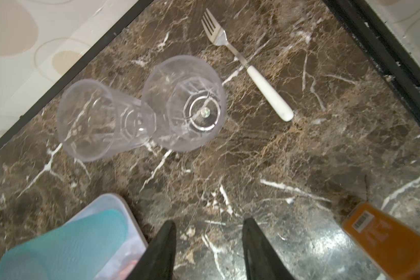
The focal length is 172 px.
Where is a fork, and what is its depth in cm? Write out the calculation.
Location: (245, 64)
Edges: (202, 17), (289, 120)
Apparent size = sqrt((289 - 202)^2 + (120 - 17)^2) = 135 px
Actual size ≈ 17.8 cm
Depth = focal length * actual size / apparent size = 172 * 17.8 / 135 = 22.7 cm
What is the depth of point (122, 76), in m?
0.281
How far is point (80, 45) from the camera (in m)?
0.312
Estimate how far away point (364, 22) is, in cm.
21.8
